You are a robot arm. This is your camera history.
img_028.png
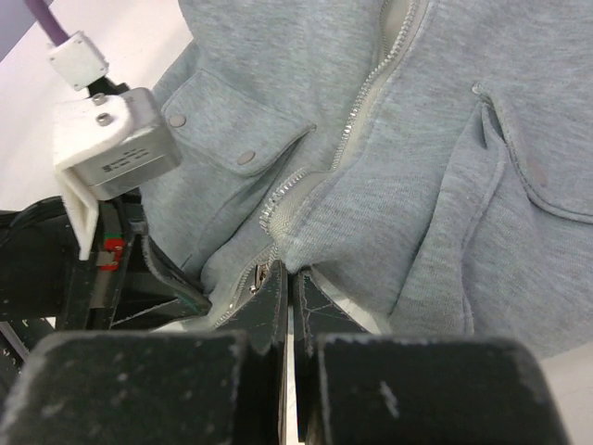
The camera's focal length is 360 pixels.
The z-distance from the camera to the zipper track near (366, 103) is 20.1 cm.
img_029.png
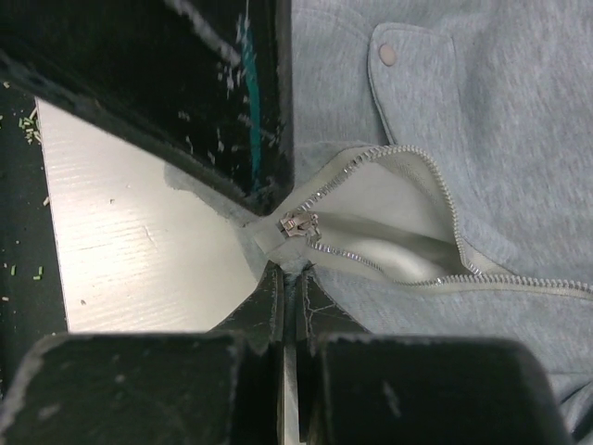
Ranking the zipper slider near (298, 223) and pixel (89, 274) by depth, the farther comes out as pixel (89, 274).
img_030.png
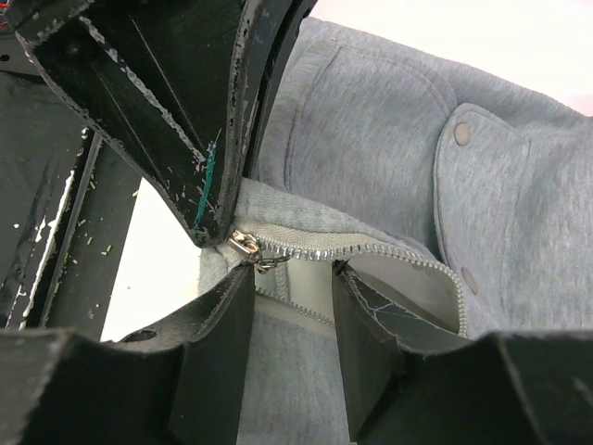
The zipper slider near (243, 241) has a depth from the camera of 13.2 cm.
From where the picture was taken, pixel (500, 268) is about 25.3 cm away.
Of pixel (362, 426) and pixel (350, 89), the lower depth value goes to pixel (362, 426).
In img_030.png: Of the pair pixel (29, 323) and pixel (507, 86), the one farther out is pixel (507, 86).
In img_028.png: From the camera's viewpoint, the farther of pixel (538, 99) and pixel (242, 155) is pixel (242, 155).
